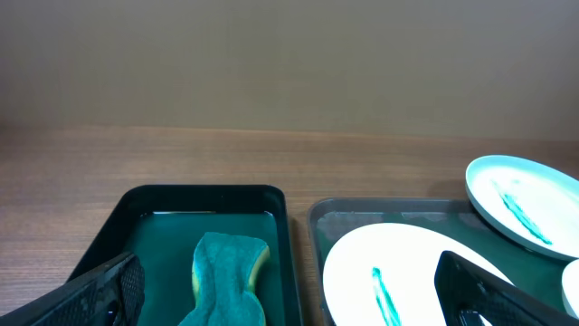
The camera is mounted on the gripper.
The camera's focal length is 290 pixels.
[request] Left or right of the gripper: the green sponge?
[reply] Left, I think.
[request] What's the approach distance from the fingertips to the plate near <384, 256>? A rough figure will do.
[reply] About 174 mm, forward only.
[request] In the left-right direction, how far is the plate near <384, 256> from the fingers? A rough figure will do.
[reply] Should be 105 mm to the right.
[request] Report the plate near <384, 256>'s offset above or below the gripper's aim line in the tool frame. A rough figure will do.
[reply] The gripper should go 161 mm down.
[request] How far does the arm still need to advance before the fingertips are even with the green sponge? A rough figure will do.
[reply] It's 137 mm.
